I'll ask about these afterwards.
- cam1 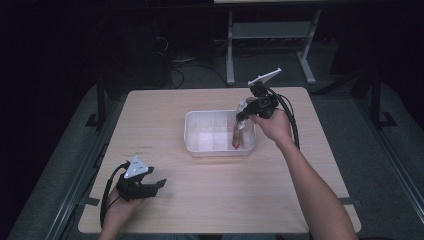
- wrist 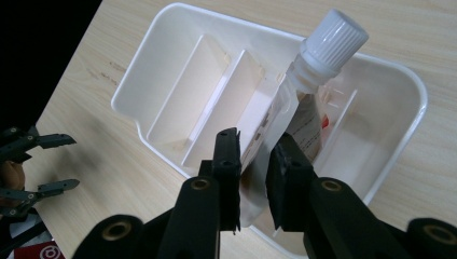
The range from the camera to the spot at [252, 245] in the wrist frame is 0.237 m.
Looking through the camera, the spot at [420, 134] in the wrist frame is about 0.196 m away.
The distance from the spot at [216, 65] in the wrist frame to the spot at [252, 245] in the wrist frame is 0.203 m.
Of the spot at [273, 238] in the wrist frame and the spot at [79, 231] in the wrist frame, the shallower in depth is the spot at [273, 238] in the wrist frame.
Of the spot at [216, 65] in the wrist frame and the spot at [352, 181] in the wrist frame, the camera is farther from the spot at [216, 65] in the wrist frame.
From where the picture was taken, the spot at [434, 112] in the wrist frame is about 0.195 m away.
